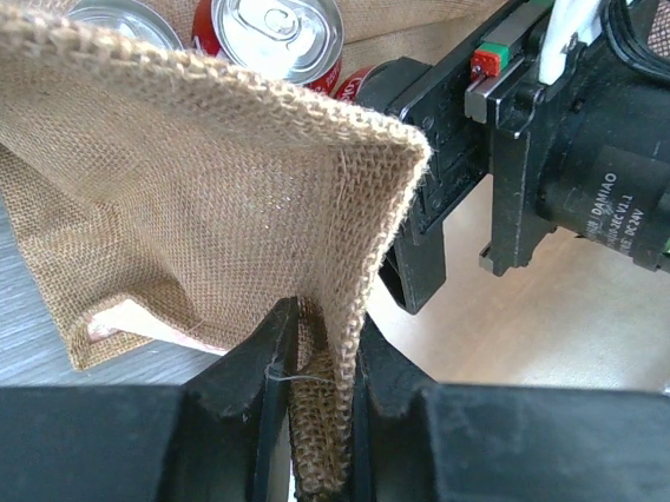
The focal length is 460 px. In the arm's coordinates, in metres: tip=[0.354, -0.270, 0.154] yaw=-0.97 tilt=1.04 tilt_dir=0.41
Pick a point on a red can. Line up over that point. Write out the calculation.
Red can: pixel (274, 24)
Where the gripper would land: (316, 311)
Gap right in the image ≈ -0.012 m
Gap up in the image ≈ 0.113 m
Image right, in the arm's axes = (cos(yaw), sin(yaw)) = (cos(-0.97), sin(-0.97)) = (0.565, -0.825)
Image up, in the arm's axes = (-sin(yaw), cos(yaw)) = (0.825, 0.565)
Move = gap right × image right + gap up × image up = -0.012 × (0.565, -0.825) + 0.113 × (0.825, 0.565) = (0.086, 0.074) m
Target = tip + move = (0.354, -0.270) + (0.086, 0.074) = (0.440, -0.196) m
Length of the move = √(0.086² + 0.074²) = 0.113 m
Lined up to begin with (within 0.02 m)? 0.113 ≥ 0.02, so no
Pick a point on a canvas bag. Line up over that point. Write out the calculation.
Canvas bag: pixel (211, 215)
Where the gripper would land: (316, 311)
Gap right in the image ≈ -0.033 m
Gap up in the image ≈ 0.031 m
Image right, in the arm's axes = (cos(yaw), sin(yaw)) = (cos(-0.97), sin(-0.97)) = (0.565, -0.825)
Image up, in the arm's axes = (-sin(yaw), cos(yaw)) = (0.825, 0.565)
Move = gap right × image right + gap up × image up = -0.033 × (0.565, -0.825) + 0.031 × (0.825, 0.565) = (0.007, 0.045) m
Target = tip + move = (0.354, -0.270) + (0.007, 0.045) = (0.361, -0.225) m
Length of the move = √(0.007² + 0.045²) = 0.046 m
Lined up to begin with (within 0.02 m)? 0.046 ≥ 0.02, so no
